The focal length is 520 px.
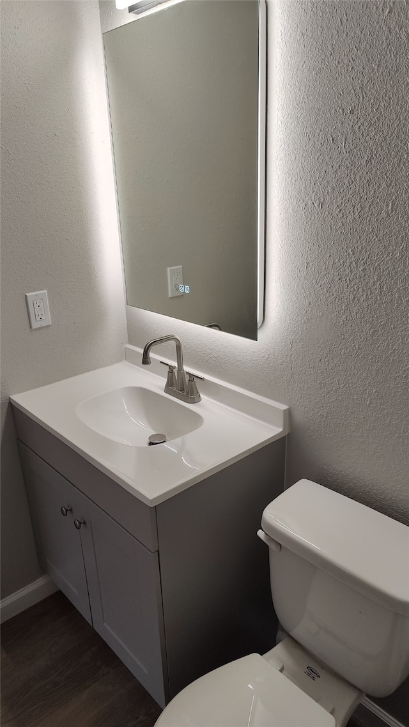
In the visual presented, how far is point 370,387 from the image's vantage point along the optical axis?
123 centimetres

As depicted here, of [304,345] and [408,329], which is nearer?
[408,329]

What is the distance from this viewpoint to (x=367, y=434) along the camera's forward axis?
1.28 meters

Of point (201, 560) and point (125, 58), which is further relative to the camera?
point (125, 58)

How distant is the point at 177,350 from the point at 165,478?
0.47 metres

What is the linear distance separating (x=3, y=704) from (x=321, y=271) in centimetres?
161

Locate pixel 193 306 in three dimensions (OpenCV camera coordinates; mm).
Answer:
(-33, -181, 1631)

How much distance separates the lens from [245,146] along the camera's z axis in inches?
51.2

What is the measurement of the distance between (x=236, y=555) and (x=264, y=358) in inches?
22.3

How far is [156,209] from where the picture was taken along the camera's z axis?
1670mm

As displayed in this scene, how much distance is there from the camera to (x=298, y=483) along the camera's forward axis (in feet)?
4.42

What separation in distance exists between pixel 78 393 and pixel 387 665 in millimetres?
1175

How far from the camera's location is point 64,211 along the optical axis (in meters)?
1.69

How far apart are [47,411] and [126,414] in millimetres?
263

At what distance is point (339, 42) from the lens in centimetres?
108

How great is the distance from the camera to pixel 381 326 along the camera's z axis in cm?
117

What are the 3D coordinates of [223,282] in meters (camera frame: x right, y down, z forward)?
(0.06, -0.24, 1.50)

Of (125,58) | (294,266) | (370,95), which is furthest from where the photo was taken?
(125,58)

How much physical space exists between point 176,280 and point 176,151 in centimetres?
39

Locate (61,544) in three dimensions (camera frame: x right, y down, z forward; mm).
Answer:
(-478, 606, 1723)

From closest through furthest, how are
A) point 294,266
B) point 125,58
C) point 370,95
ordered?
point 370,95 < point 294,266 < point 125,58

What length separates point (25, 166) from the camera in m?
1.57

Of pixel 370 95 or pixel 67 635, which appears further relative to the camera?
pixel 67 635
